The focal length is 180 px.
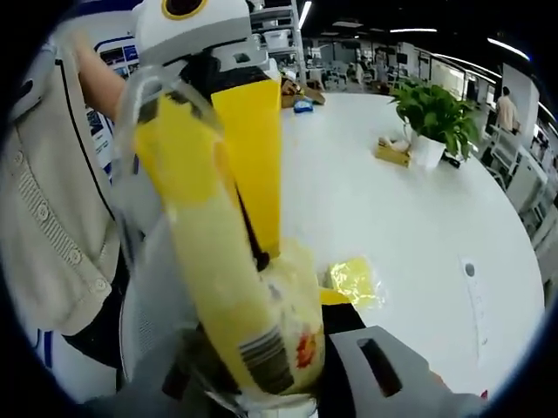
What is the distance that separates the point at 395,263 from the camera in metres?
0.332

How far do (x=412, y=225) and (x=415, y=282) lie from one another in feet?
0.529

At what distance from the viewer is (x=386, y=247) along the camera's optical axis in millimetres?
364

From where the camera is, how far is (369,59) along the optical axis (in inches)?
146.83

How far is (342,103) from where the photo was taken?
117.0 centimetres

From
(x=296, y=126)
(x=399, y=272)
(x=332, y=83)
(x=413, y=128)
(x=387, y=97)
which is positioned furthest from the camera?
(x=332, y=83)

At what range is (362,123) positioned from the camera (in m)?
0.861

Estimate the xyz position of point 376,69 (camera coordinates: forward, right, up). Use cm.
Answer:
(382.3, 288.4, 412.3)

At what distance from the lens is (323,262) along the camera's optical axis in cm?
36.9

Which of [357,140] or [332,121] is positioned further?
[332,121]

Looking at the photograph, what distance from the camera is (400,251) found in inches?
13.71

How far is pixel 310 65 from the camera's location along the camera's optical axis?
415.1 cm

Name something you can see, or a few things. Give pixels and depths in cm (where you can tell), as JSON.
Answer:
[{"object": "white table", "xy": [410, 218], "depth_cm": 40.3}, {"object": "potted plant", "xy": [427, 117], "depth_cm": 36.6}, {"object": "yellow bag", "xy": [228, 287]}]

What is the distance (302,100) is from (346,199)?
95.0 centimetres

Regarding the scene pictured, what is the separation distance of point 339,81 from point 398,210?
582.8 centimetres

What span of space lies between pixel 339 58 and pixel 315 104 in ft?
16.235

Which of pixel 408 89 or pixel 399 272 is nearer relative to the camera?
pixel 399 272

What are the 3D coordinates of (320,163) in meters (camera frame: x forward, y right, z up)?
(0.623, 0.140, 0.150)
